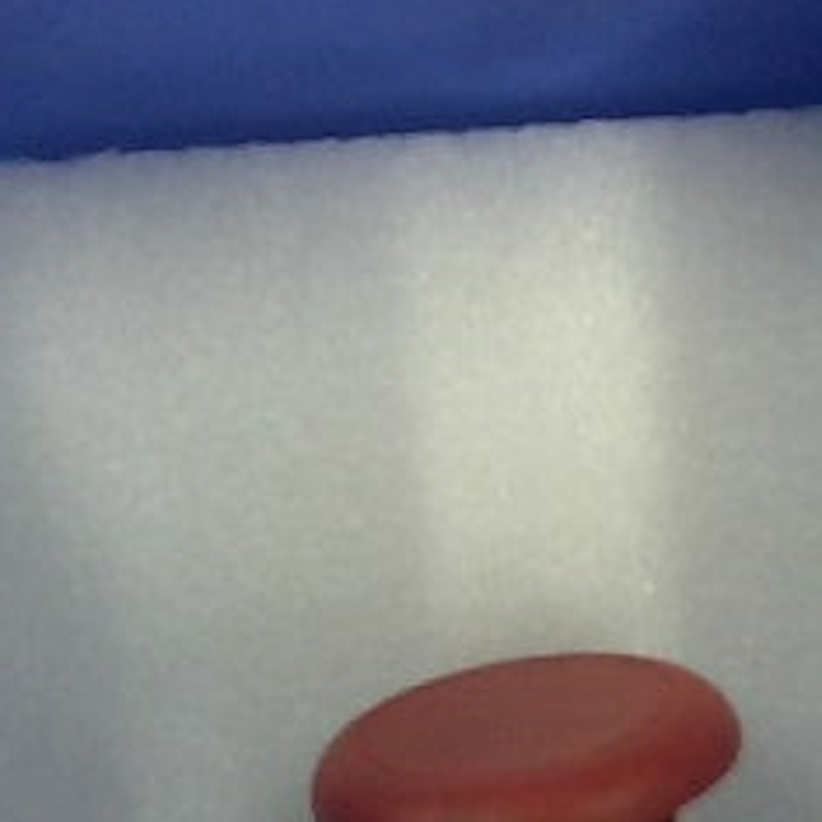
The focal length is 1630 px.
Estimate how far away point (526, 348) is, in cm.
16.8
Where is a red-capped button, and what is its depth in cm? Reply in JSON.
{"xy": [529, 771], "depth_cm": 14.2}
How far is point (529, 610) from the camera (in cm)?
17.2
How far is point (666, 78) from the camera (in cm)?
15.8
